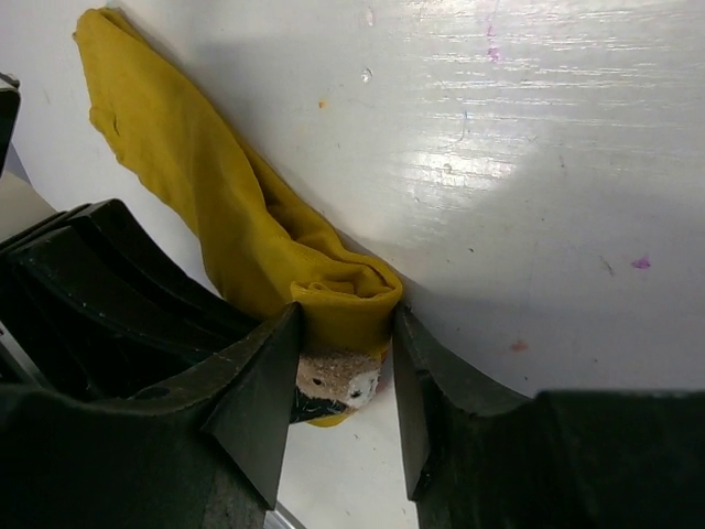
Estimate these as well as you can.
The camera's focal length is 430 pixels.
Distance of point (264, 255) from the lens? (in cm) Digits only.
15.7
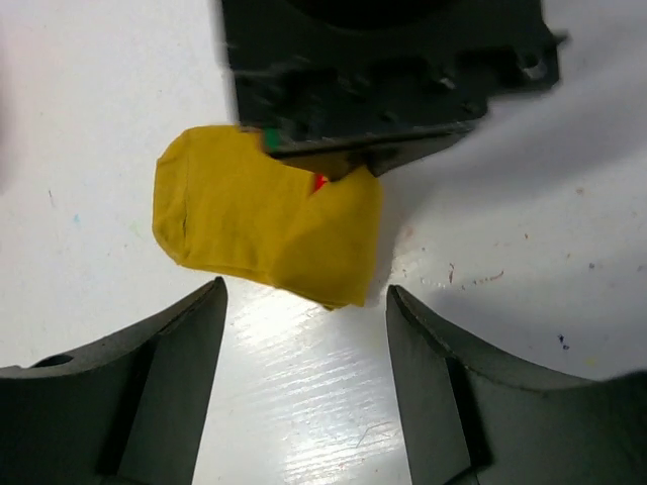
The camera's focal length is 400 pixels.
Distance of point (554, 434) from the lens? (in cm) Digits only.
4.8
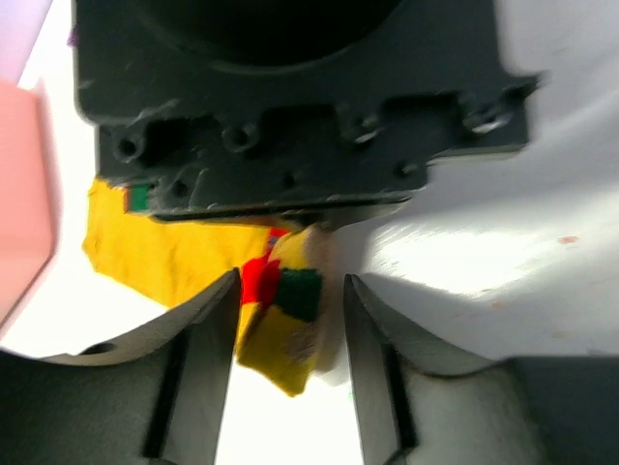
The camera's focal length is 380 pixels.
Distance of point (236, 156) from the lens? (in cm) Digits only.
6.7
